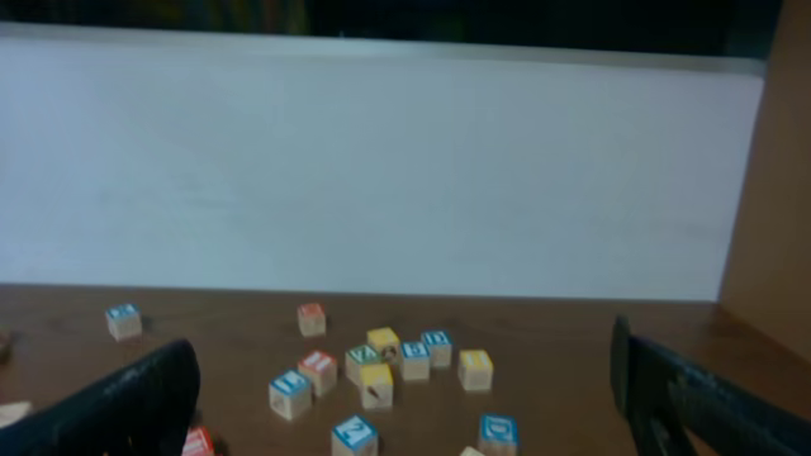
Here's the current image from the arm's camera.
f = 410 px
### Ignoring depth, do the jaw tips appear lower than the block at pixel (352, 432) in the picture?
No.

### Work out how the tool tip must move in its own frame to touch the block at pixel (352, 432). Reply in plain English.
43 mm to the left, 238 mm down and 176 mm forward to reach the block at pixel (352, 432).

